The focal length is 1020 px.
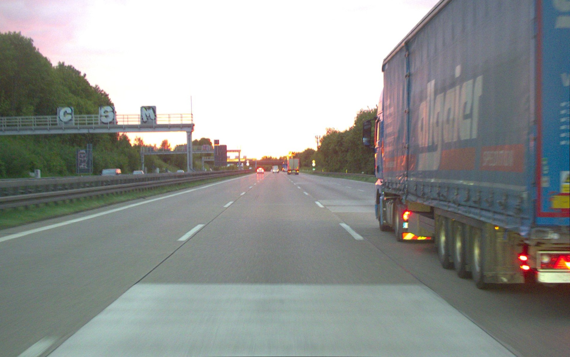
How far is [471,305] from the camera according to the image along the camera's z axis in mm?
11151

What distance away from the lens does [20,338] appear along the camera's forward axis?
8808mm

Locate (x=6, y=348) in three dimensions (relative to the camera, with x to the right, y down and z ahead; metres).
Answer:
(-2.26, 1.41, 8.30)

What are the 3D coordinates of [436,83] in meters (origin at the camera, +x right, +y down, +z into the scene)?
(2.52, -1.49, 16.69)

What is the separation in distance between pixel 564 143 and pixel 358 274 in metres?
5.82

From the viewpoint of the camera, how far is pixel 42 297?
38.1 feet

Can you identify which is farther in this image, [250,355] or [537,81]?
[537,81]

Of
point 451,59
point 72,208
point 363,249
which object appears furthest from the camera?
point 72,208

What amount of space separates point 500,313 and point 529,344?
1.88 m

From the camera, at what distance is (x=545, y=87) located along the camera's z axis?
9840 mm

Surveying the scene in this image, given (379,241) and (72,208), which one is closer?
(379,241)

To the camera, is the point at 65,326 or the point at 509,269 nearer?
the point at 65,326

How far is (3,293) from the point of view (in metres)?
11.9

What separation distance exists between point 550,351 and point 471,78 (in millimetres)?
5876

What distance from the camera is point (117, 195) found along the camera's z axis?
44004mm

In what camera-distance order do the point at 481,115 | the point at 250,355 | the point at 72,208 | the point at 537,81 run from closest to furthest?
the point at 250,355 → the point at 537,81 → the point at 481,115 → the point at 72,208

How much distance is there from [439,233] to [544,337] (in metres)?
7.91

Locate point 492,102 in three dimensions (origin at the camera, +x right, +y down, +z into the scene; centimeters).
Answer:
(250, -86, 1218)

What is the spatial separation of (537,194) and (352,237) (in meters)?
12.0

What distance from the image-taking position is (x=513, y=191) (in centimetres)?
1105

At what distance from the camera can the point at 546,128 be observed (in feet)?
31.5

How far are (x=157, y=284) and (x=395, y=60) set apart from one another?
34.7 feet

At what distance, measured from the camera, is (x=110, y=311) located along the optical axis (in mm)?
10439
